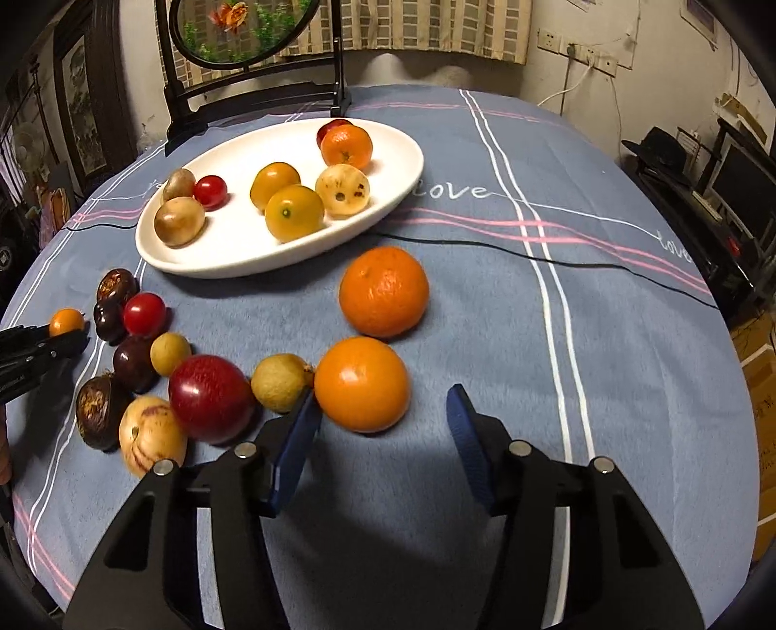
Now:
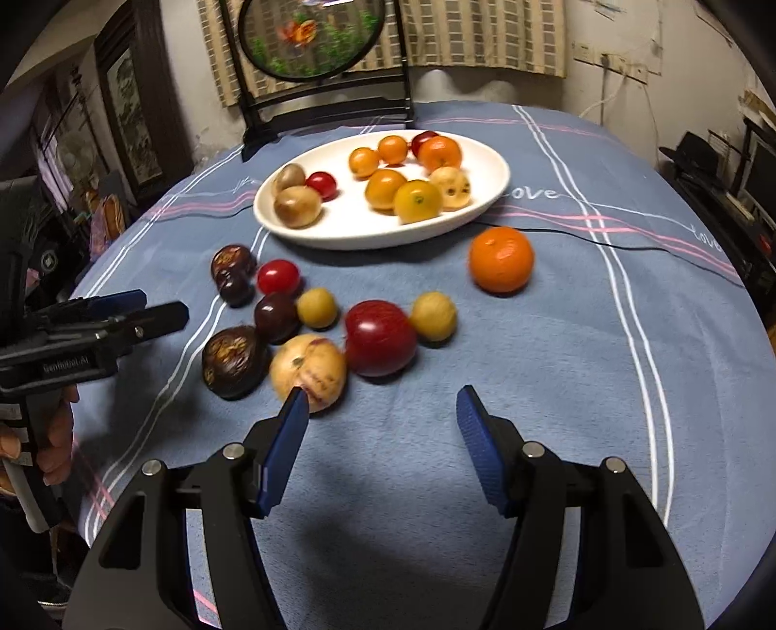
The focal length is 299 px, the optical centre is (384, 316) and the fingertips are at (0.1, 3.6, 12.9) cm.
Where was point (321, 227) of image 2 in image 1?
[196, 247]
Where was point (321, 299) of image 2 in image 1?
[168, 348]
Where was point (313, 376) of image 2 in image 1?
[142, 453]
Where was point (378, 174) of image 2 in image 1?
[261, 177]
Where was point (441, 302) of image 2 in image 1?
[278, 363]
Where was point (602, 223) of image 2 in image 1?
[542, 230]
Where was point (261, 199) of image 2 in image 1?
[148, 212]
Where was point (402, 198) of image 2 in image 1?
[271, 212]
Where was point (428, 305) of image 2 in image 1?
[262, 367]
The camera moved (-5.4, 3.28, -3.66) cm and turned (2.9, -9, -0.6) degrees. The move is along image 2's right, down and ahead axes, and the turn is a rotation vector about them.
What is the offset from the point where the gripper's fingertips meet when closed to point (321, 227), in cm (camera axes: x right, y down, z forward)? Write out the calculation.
Match in image 1: (196, 247)
Lens distortion: too large to triangulate
Estimated depth: about 25.9 cm
Right of the camera: about -5.7 cm
Down from the camera: about -8.2 cm
From the fingertips = (right, down, depth) - fingertips = (-5.7, -8.2, 25.9) - (0.1, 3.6, 12.9) = (-5.8, -11.8, 13.0) cm
Would closing now pinch that exact spot? no
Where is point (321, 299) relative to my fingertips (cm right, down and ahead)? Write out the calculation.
Match in image 1: (168, 348)
Lens distortion: too large to triangulate
Estimated depth: about 17.6 cm
Right of the camera = (x - centre x) * depth / focal length = (321 - 384) * 17.6 / 299 = -3.7 cm
Down from the camera = (y - centre y) * depth / focal length = (299 - 316) * 17.6 / 299 = -1.0 cm
From the fingertips = (right, down, depth) - fingertips = (-3.7, -1.0, 17.6) - (0.1, 3.6, 12.9) = (-3.8, -4.6, 4.7) cm
Would closing now pinch that exact spot? no
